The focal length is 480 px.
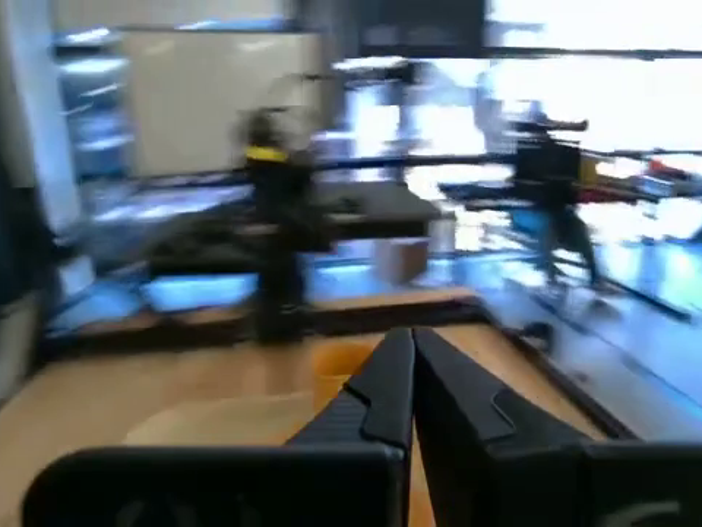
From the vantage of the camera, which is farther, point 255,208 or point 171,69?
point 171,69

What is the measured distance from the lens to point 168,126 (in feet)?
10.310

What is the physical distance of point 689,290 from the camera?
328.1cm

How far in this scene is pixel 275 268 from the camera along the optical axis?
2.522ft

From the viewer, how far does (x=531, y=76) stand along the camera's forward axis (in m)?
3.651

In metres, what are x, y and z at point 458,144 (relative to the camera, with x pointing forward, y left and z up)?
(3.701, -0.848, 0.936)

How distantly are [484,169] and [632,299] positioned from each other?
4.803 ft

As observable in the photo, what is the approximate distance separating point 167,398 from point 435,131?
11.060 feet

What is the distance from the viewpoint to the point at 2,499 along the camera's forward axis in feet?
1.566

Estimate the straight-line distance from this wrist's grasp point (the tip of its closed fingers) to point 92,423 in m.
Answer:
0.619

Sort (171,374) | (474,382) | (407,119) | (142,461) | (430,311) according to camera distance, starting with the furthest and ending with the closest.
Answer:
(407,119), (430,311), (171,374), (474,382), (142,461)

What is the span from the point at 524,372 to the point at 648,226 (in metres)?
3.556

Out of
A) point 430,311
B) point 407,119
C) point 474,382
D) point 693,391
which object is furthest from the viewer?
point 407,119

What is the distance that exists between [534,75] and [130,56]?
9.494ft

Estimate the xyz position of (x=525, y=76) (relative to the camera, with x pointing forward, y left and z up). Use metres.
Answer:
(3.647, -1.367, 1.457)

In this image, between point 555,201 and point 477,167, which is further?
point 477,167

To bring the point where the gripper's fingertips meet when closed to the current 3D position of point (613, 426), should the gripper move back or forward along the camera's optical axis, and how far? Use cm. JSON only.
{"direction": "forward", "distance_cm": 42.2}

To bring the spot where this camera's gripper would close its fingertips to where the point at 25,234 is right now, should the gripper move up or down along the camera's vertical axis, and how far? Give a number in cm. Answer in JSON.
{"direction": "up", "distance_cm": 6.0}

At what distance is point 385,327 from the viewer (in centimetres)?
83.8

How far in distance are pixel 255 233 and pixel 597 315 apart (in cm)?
314.0

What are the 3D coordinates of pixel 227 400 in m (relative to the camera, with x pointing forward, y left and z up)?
(0.637, 0.164, -0.183)

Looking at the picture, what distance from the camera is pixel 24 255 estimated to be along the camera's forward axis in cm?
70.0

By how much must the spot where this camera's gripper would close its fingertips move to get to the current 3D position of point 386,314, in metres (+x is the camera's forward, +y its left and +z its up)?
(0.762, -0.052, -0.074)

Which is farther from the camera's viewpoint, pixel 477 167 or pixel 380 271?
pixel 477 167

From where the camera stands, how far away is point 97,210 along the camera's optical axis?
3.355 metres

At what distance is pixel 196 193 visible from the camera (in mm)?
3282

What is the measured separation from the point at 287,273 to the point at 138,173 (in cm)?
283.1
